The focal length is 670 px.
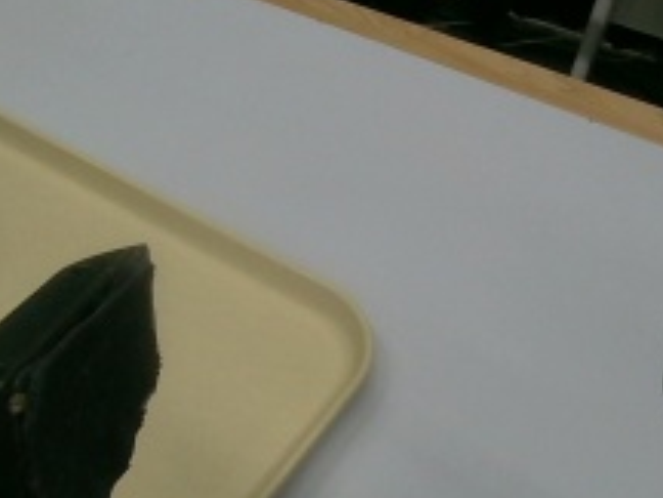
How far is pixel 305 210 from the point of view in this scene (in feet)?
1.01

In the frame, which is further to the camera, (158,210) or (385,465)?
(158,210)

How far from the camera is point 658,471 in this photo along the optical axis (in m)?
0.22

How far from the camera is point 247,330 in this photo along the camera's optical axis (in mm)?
247

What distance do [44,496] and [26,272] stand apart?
8.34 inches

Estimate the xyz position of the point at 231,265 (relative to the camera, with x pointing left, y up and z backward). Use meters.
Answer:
(0.040, -0.007, -0.269)

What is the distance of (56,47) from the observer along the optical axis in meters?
0.41

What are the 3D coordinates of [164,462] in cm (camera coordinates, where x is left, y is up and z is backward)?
(5.1, -6.5, -20.4)

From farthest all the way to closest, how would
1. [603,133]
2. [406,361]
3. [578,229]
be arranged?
1. [603,133]
2. [578,229]
3. [406,361]

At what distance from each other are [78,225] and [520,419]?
0.629ft

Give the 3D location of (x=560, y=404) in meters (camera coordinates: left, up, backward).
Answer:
(-0.082, -0.056, -0.237)

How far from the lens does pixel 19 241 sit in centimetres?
27.0

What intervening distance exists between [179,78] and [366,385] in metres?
0.24

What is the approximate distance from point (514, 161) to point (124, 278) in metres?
0.31

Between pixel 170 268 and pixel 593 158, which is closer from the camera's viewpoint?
pixel 170 268

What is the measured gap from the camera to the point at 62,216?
11.20 inches

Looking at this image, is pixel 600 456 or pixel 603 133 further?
pixel 603 133

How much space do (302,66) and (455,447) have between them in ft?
0.90

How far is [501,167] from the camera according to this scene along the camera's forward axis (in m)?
0.35

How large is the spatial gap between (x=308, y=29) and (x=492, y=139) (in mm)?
167

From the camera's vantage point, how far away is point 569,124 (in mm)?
395

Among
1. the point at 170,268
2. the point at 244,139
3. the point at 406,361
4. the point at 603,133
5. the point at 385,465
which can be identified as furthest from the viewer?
the point at 603,133

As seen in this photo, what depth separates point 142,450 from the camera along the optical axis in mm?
206
